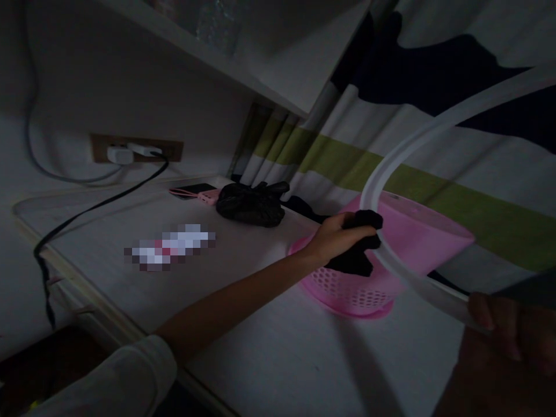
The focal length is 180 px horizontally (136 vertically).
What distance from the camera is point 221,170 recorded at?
72.6 centimetres

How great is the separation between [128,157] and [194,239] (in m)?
0.291

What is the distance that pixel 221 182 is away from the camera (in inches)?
29.95

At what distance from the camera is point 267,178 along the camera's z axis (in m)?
0.743

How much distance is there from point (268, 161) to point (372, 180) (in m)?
0.493

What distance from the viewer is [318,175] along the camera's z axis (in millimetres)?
766

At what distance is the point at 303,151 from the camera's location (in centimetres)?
71.8

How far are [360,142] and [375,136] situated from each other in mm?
50

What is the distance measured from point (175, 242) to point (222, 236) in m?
0.104

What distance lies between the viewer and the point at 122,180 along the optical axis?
465mm

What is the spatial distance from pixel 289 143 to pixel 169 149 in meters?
0.373

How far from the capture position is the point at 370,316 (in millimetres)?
378

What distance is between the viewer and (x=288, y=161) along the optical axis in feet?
2.266

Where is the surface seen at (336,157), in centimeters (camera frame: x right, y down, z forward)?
(21.9, -25.3, 67.4)

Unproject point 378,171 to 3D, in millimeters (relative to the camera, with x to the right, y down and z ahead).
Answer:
(145, -71, 258)

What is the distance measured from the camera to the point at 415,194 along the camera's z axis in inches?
23.02

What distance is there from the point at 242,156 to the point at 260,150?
6.31 inches

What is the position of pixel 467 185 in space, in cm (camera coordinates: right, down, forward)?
(55.9, -9.0, 52.5)
